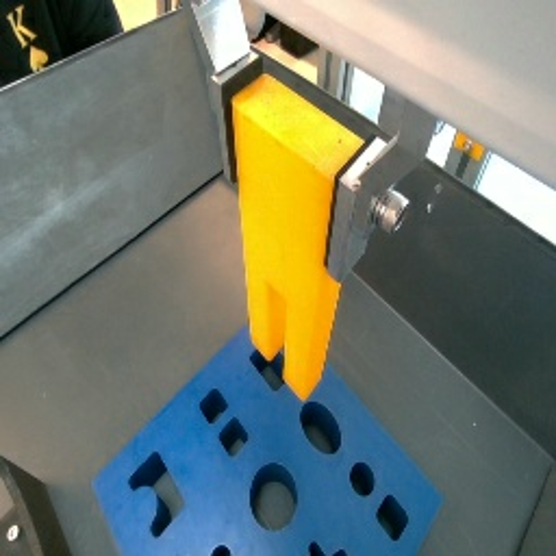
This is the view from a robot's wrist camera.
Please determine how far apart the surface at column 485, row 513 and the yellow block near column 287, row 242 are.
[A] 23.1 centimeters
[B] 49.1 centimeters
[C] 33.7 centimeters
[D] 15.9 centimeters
C
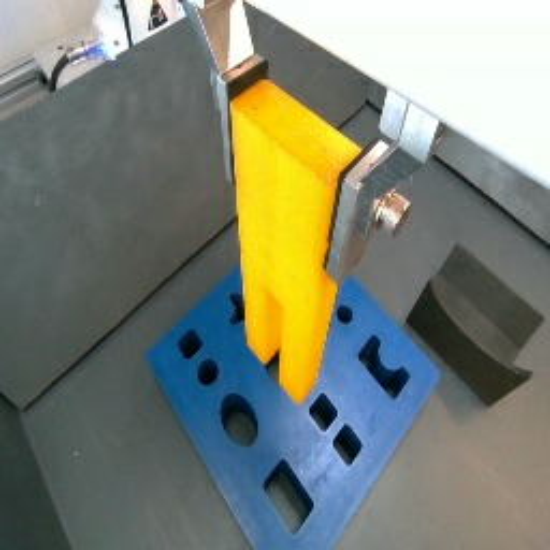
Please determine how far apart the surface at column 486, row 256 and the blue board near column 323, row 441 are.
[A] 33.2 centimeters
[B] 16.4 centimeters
A
